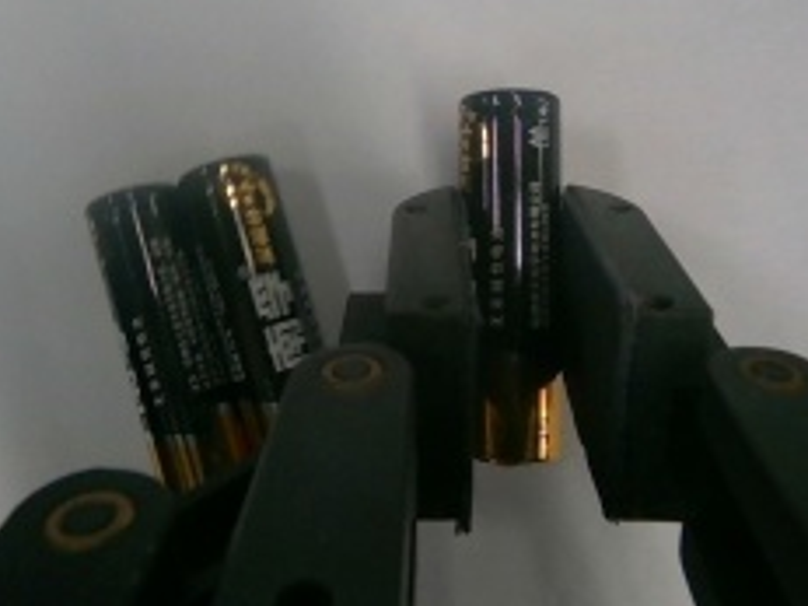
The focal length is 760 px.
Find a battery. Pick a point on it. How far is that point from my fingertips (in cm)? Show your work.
Where the fingertips would meet: at (499, 264), depth ≈ 11.2 cm
Battery: at (508, 117), depth ≈ 9.1 cm
Forward = object depth - fingertip depth = 9.1 - 11.2 = -2.1 cm
Right of the fingertips ≈ -0.1 cm
Down from the fingertips ≈ -1.9 cm
Distance = √(forward² + right² + down²) = √((-2.1)² + (-0.1)² + (-1.9)²) = 2.8 cm
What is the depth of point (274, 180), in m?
0.114
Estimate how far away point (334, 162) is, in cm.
12.2
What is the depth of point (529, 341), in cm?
9.0
